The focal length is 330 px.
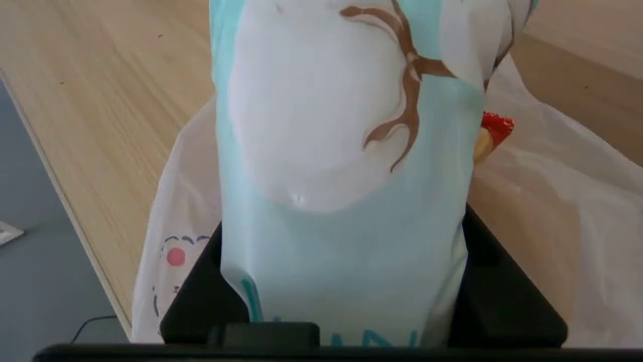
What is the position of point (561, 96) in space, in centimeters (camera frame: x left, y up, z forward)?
(-24.9, 8.8, 33.4)

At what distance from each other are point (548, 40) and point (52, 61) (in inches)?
23.39

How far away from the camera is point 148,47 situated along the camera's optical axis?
16.78 inches

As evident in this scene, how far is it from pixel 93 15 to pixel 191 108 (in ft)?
0.949

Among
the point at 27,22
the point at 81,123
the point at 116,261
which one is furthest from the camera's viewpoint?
the point at 27,22

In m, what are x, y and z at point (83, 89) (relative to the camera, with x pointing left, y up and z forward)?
(0.280, 0.108, 0.382)

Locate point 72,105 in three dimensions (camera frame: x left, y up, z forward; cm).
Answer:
(28.2, 8.6, 36.7)

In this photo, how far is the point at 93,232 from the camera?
0.273m

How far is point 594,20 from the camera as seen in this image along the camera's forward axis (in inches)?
12.04

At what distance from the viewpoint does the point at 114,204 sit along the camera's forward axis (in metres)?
0.287

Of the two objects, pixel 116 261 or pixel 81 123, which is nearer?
pixel 116 261

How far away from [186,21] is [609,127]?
1.718ft

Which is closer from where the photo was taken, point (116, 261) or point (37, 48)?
point (116, 261)

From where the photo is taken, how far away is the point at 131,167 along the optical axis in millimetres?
310

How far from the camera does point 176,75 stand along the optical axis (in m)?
0.389

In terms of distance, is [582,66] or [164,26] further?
[164,26]

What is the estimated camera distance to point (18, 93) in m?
0.388

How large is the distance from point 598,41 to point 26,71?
64.8 cm

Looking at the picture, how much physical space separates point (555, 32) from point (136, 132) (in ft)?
1.463

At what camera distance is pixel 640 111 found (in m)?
0.312

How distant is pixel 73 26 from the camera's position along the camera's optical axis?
46.6 cm

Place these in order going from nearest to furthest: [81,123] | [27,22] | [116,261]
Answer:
1. [116,261]
2. [81,123]
3. [27,22]

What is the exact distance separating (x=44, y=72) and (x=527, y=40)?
580 millimetres
